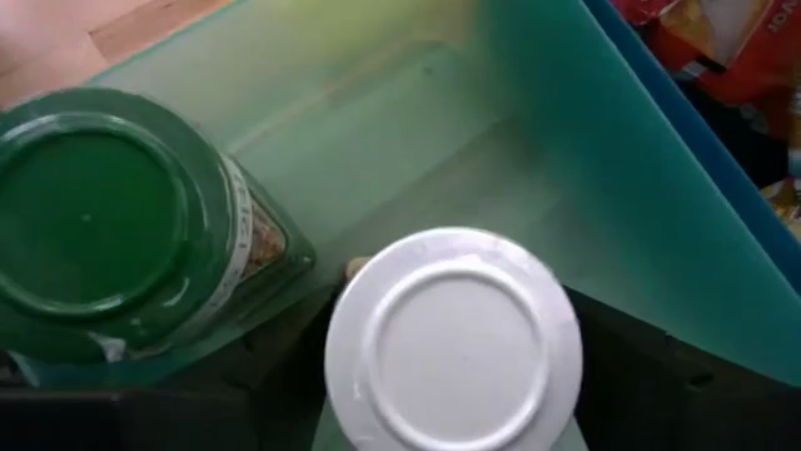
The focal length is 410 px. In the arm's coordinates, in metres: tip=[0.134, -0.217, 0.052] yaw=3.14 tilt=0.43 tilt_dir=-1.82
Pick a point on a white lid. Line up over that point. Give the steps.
White lid: at (453, 338)
Where the gripper would land: (441, 300)
Offset right in the image ≈ -0.005 m (measured in the arm's xy plane; from this camera angle, the point appears right of the landing spot)
Offset up in the image ≈ -0.002 m
Image right, in the arm's axes = (cos(yaw), sin(yaw)) = (cos(3.14), sin(3.14)) = (-1.000, 0.002)
Image up, in the arm's axes = (-sin(yaw), cos(yaw)) = (-0.002, -1.000)
Move = offset right × image right + offset up × image up = -0.005 × (-1.000, 0.002) + (-0.002) × (-0.002, -1.000) = (0.005, 0.002) m
Goal = tip + move = (0.134, -0.217) + (0.005, 0.002) = (0.139, -0.215) m
Length of the move = √(0.005² + 0.002²) = 0.005 m
Lined up before the move (within 0.02 m)? 0.005 < 0.02, so yes
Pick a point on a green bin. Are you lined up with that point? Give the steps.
Green bin: at (413, 138)
Where the gripper would land: (441, 300)
Offset right in the image ≈ 0.002 m
Offset up in the image ≈ 0.065 m
Image right, in the arm's axes = (cos(yaw), sin(yaw)) = (cos(3.14), sin(3.14)) = (-1.000, 0.002)
Image up, in the arm's axes = (-sin(yaw), cos(yaw)) = (-0.002, -1.000)
Move = offset right × image right + offset up × image up = 0.002 × (-1.000, 0.002) + 0.065 × (-0.002, -1.000) = (-0.002, -0.065) m
Goal = tip + move = (0.134, -0.217) + (-0.002, -0.065) = (0.132, -0.282) m
Length of the move = √((-0.002)² + (-0.065)²) = 0.065 m
Lined up (within 0.02 m)? 0.065 ≥ 0.02, so no
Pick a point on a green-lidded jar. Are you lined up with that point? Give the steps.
Green-lidded jar: at (107, 214)
Where the gripper would land: (441, 300)
Offset right in the image ≈ -0.062 m
Offset up in the image ≈ 0.019 m
Image right, in the arm's axes = (cos(yaw), sin(yaw)) = (cos(3.14), sin(3.14)) = (-1.000, 0.002)
Image up, in the arm's axes = (-sin(yaw), cos(yaw)) = (-0.002, -1.000)
Move = offset right × image right + offset up × image up = -0.062 × (-1.000, 0.002) + 0.019 × (-0.002, -1.000) = (0.062, -0.019) m
Goal = tip + move = (0.134, -0.217) + (0.062, -0.019) = (0.196, -0.236) m
Length of the move = √(0.062² + (-0.019)²) = 0.065 m
Lined up (within 0.02 m)? 0.065 ≥ 0.02, so no
